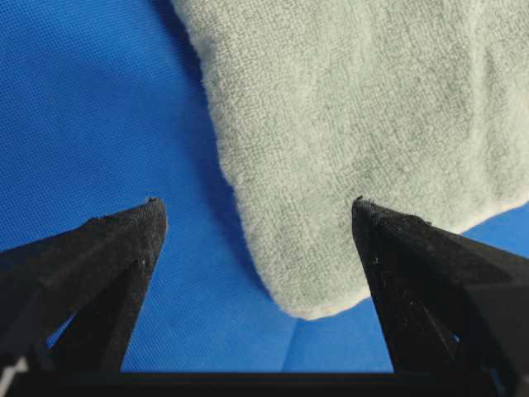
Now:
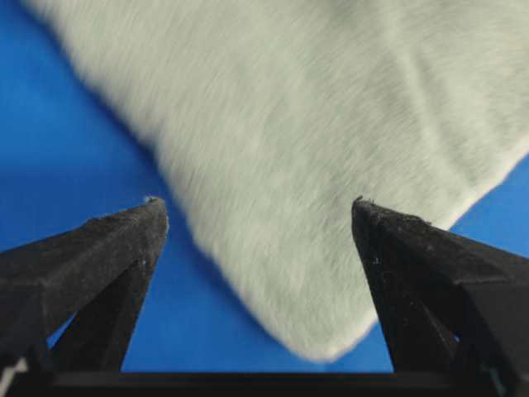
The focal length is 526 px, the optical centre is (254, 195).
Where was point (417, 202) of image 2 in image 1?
[442, 199]
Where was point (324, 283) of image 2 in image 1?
[332, 249]
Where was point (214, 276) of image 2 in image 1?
[220, 209]
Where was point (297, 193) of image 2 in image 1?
[332, 153]
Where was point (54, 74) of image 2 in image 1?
out of view
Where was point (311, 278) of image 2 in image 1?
[321, 240]
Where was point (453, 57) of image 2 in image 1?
[520, 69]
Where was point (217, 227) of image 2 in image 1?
[246, 161]
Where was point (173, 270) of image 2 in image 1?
[182, 191]
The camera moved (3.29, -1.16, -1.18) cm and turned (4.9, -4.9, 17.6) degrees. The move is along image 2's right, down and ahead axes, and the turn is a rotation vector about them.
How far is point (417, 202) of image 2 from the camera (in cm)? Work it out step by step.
In image 1: (442, 199)
Lens distortion: small
Corrected for the turn = (442, 199) rotated by (-4.9, 4.9, -17.6) degrees = (493, 178)
Disparity in x = 493 - 417 = 76 px
Pixels from centre = 493 - 254 = 239 px
Depth = (focal length × move right - pixels from centre × move ahead) / disparity = (526 × 3.29 - 239 × (-1.18)) / 76 = (1730.54 - (-282.02)) / 76 = 2012.56 / 76 = 26.5 cm
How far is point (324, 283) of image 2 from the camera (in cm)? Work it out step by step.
In image 1: (332, 249)
Lens distortion: small
Corrected for the turn = (332, 249) rotated by (-4.9, 4.9, -17.6) degrees = (399, 262)
Disparity in x = 399 - 324 = 75 px
Pixels from centre = 399 - 254 = 145 px
Depth = (focal length × move right - pixels from centre × move ahead) / disparity = (526 × 3.29 - 145 × (-1.18)) / 75 = (1730.54 - (-171.1)) / 75 = 1901.64 / 75 = 25.4 cm
